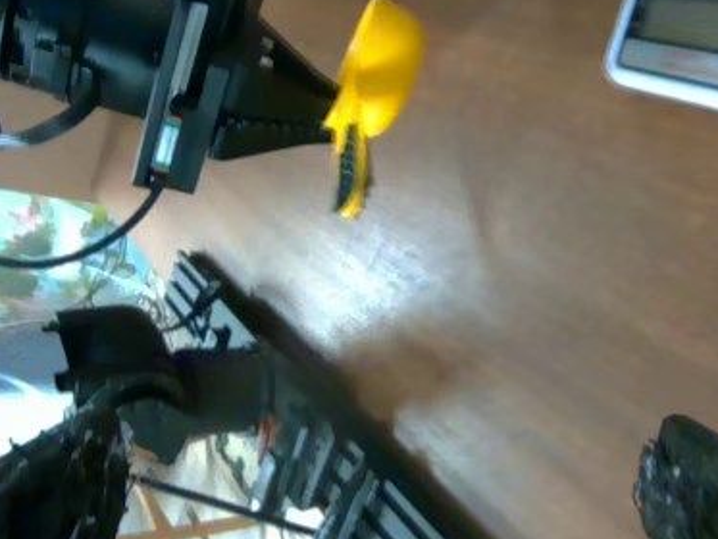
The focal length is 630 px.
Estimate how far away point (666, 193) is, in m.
0.296
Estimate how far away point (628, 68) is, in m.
0.302
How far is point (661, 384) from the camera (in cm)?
28.7
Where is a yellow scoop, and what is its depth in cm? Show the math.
Position in the image: (384, 58)
Edges: (339, 170), (403, 9)
Apparent size = √((403 − 339)² + (170 − 9)²) = 173 px
Physical size ≈ 8.1 cm
Depth = focal length × physical size ÷ apparent size = 630 × 8.1 ÷ 173 = 29.5 cm
